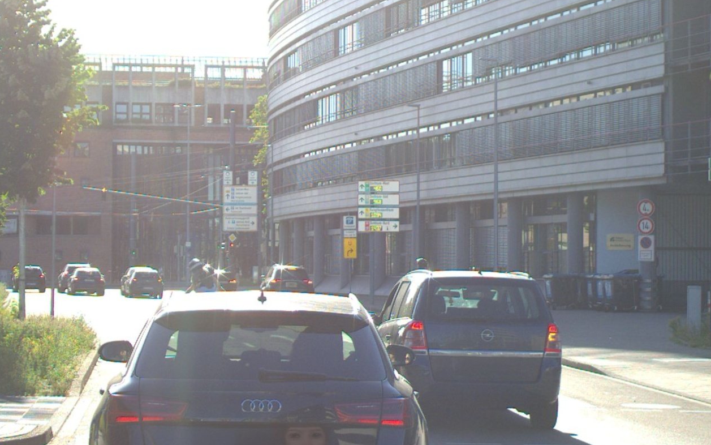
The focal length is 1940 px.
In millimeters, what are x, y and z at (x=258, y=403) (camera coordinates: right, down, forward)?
(-474, 872, 9418)

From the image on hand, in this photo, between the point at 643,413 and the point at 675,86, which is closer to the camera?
the point at 643,413

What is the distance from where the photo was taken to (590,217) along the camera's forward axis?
72.1 meters

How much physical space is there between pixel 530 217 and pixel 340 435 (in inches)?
2709

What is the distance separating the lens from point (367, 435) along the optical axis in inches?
372

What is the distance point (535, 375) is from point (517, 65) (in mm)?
59598

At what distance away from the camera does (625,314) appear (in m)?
66.4

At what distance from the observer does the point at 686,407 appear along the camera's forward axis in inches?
1053

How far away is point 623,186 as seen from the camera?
223ft

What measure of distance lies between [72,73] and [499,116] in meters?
46.6

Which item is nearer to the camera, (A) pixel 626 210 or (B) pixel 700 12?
(B) pixel 700 12

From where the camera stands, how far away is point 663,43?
214 feet

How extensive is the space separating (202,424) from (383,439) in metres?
0.89

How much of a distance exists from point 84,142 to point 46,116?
2.70 feet

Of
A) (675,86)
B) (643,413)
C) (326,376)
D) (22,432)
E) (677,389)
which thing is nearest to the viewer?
(326,376)

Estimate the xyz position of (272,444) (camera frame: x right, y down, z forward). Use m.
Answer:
(-0.40, 1.07, 9.39)

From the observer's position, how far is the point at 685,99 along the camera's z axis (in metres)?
64.0

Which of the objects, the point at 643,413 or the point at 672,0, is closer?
the point at 643,413

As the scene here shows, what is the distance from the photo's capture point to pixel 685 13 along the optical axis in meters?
64.1

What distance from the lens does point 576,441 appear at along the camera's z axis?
19.5m

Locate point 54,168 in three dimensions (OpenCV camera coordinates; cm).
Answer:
(-537, -96, 3469)

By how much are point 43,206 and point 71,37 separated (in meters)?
3.18

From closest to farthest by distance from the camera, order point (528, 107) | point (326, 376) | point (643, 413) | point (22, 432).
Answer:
point (326, 376), point (22, 432), point (643, 413), point (528, 107)
